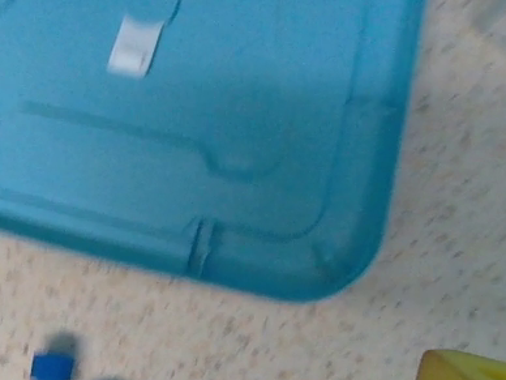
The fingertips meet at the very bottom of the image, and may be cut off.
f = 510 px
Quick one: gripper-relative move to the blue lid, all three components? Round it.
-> Left 1cm, up 2cm and forward 17cm
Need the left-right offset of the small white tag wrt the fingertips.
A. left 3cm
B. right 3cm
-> A.
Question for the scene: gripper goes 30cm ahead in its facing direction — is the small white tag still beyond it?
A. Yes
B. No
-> B.
